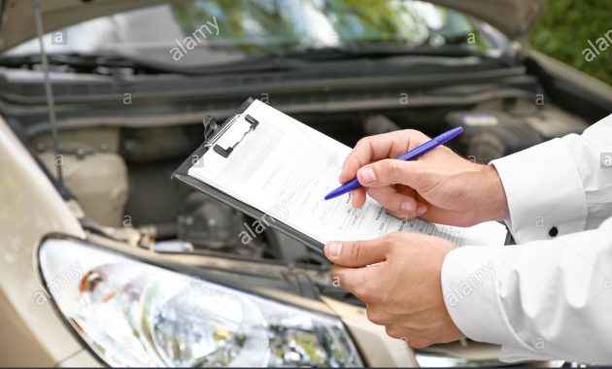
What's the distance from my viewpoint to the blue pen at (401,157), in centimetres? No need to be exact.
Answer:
90 centimetres
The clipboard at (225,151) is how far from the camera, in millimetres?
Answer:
876 millimetres
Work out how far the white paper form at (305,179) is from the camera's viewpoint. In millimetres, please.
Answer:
887 millimetres
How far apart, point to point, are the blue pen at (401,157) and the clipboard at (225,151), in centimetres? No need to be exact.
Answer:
15 centimetres
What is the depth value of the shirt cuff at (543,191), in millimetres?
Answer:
917 millimetres
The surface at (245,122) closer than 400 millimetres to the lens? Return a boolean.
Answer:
false
